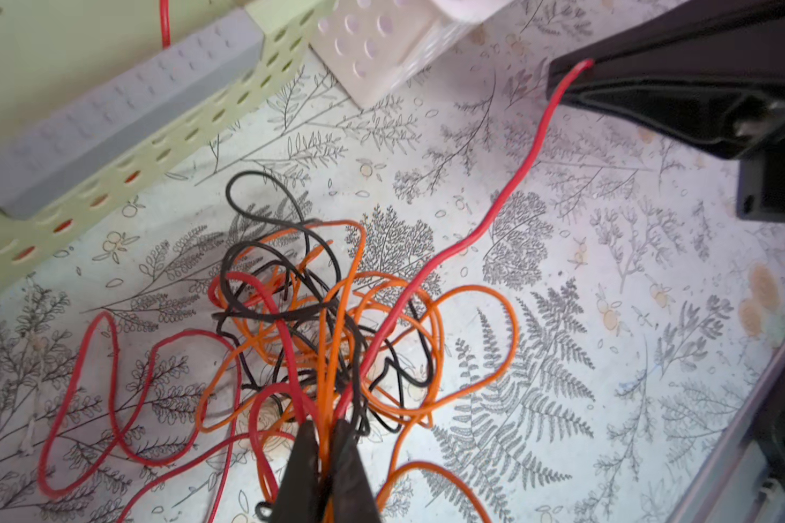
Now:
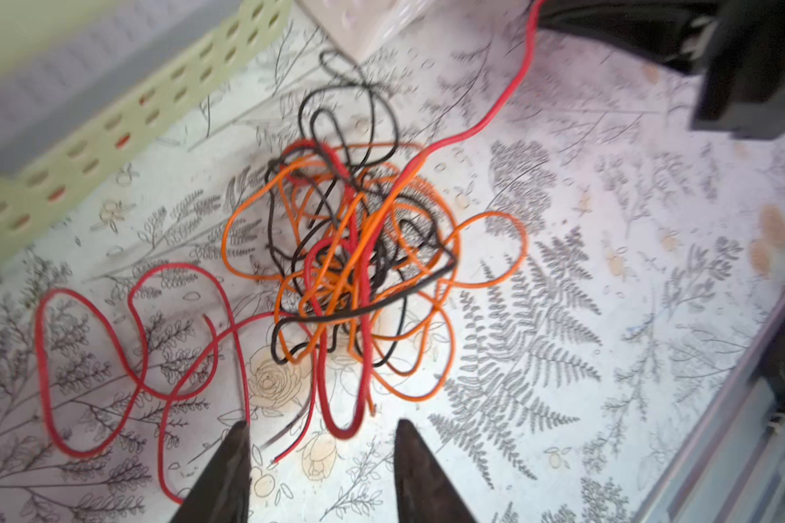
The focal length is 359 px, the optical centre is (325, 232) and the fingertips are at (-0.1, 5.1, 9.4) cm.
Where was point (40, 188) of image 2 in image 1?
[48, 221]
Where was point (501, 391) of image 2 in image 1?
[494, 443]
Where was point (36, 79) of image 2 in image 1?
[60, 132]
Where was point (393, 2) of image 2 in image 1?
[402, 60]
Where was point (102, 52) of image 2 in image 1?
[126, 106]
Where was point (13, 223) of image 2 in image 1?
[17, 254]
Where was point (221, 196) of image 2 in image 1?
[224, 232]
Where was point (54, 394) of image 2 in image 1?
[41, 428]
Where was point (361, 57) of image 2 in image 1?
[368, 103]
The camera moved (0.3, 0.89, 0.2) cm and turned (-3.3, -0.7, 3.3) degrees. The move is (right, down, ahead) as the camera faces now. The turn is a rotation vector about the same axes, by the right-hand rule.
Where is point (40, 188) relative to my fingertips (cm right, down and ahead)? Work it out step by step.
In image 1: (48, 221)
Lens distortion: small
Without the rotation = (48, 221) rotated by (3.3, 0.7, -3.3) degrees = (54, 216)
Parallax in y = 216 - 188 = 28 px
Pixels from centre = 216 - 232 = -16 px
Depth = (focal length * move down - pixels from centre * move ahead) / parallax = (359 * 0.89 - (-16) * 0.2) / 28 = (319.51 - (-3.2)) / 28 = 322.71 / 28 = 11.5 cm
Right of the camera = (x - centre x) * depth / focal length = (40 - 325) * 11.5 / 359 = -9.1 cm
Down from the camera = (y - centre y) * depth / focal length = (188 - 232) * 11.5 / 359 = -1.4 cm
Offset = (right, down, depth) - fingertips = (-9.1, -1.4, 11.5) - (-0.1, 5.1, 9.4) = (-9.0, -6.5, 2.1) cm
Between the fingers? no
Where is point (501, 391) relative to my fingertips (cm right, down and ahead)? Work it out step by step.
In image 1: (494, 443)
Lens distortion: small, but non-square pixels can throw off triangulation
Depth ≈ 19.7 cm
Right of the camera ≈ 9.7 cm
Down from the camera ≈ 8.1 cm
Offset = (right, down, depth) - fingertips = (9.7, 8.1, 19.7) - (-0.1, 5.1, 9.4) = (9.8, 3.0, 10.3) cm
Between the fingers? no
